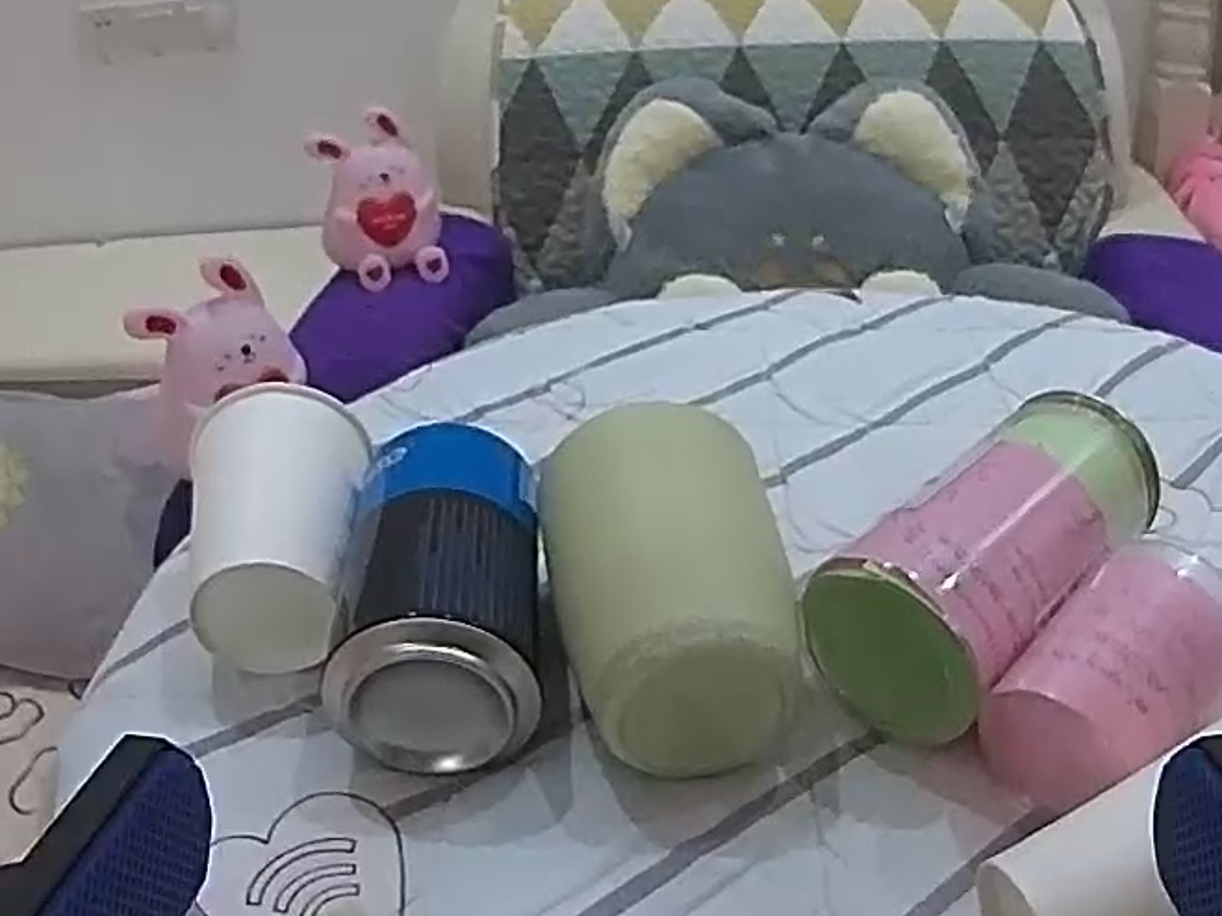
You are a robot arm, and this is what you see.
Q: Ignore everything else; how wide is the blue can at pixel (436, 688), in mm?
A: 56 mm.
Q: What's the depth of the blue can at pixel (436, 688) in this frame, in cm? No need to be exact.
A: 31 cm.
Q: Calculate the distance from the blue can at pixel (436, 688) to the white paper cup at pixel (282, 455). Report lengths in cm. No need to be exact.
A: 11 cm.
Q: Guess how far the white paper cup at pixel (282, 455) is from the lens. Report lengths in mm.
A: 373 mm.
